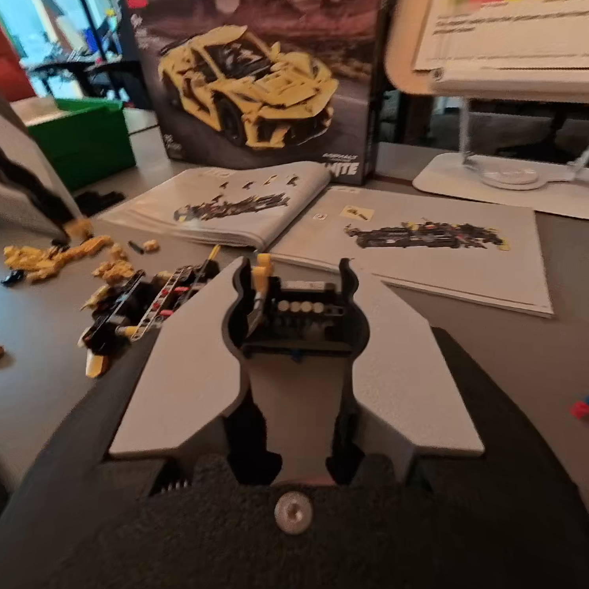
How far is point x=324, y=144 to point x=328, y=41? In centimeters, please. 11.4 cm
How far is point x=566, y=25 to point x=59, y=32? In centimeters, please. 550.4 cm
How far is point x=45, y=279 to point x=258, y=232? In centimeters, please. 23.0 cm
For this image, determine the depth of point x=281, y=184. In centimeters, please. 43.0 cm
